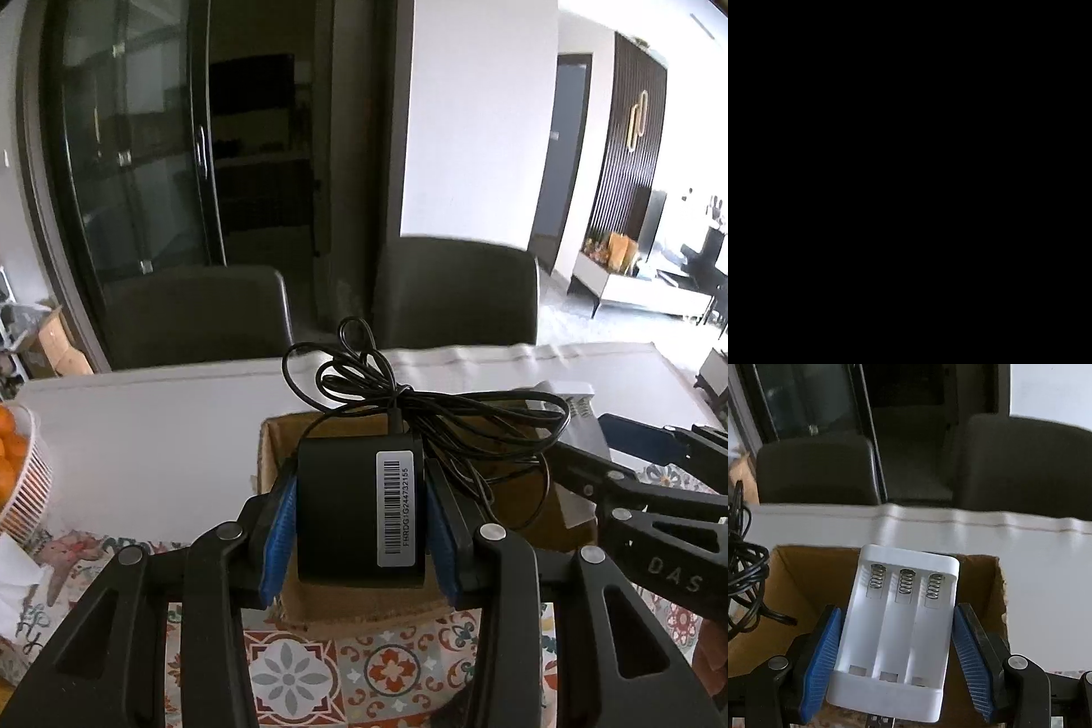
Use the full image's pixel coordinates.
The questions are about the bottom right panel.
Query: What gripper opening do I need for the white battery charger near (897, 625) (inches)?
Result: 1.8 in
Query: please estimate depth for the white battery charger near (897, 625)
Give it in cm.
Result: 11.1 cm
